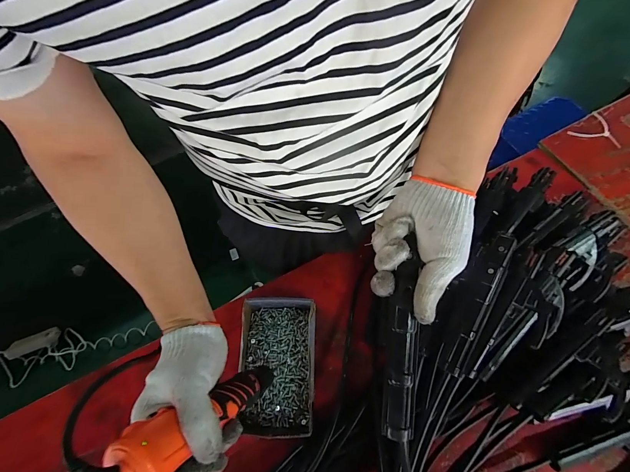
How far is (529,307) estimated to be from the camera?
409mm

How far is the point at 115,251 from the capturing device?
0.313 m

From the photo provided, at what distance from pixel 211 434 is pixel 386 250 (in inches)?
8.90

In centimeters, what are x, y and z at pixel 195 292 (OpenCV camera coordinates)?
(-13.7, 6.5, 35.1)

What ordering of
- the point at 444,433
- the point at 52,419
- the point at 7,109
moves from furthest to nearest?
the point at 52,419 > the point at 444,433 > the point at 7,109

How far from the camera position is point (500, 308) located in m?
0.411

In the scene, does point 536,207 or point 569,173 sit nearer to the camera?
point 536,207

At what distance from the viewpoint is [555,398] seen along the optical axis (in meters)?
0.412

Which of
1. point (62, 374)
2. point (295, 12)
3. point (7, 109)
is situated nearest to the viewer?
point (295, 12)

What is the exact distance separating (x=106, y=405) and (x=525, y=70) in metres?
0.736

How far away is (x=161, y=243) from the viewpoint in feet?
1.111

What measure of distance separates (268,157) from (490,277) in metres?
0.334

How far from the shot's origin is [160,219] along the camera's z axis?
1.135 ft

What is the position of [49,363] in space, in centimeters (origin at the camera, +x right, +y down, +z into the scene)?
(-106.3, 50.9, 122.1)

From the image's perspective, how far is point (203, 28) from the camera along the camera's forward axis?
16.9cm

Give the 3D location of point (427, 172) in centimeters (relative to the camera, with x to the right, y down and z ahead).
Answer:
(11.8, -6.6, 31.8)

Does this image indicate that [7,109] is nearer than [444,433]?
Yes

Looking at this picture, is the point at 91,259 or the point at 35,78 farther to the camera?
the point at 91,259

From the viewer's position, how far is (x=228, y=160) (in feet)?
0.988

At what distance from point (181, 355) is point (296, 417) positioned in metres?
0.264

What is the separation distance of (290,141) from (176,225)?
0.193 m

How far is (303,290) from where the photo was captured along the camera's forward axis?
0.575 meters

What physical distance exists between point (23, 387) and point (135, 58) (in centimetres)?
158.4
